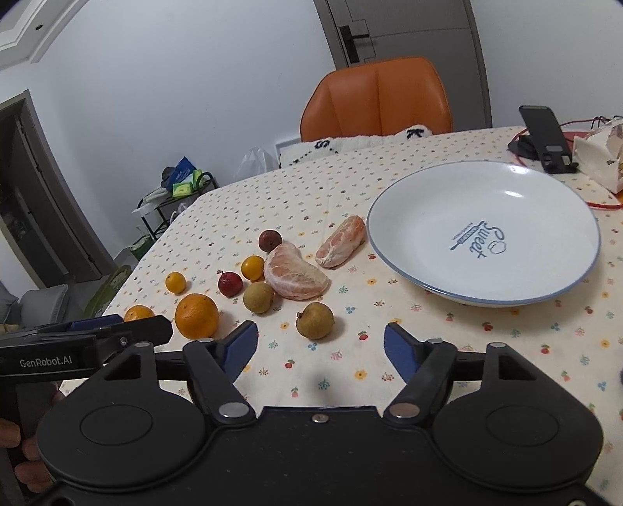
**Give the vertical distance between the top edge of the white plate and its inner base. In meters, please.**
0.035

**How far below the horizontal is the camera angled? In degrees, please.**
34

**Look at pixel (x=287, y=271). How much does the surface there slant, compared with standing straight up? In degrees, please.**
76

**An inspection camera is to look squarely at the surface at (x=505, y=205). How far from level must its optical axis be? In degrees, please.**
72

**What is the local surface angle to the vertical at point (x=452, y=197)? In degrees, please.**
60

